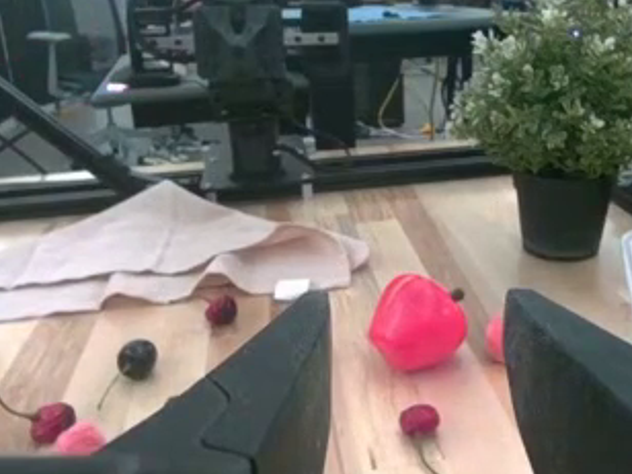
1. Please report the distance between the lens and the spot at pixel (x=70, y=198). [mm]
757
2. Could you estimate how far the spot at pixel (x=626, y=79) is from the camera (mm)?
447
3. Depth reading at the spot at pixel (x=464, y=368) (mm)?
422
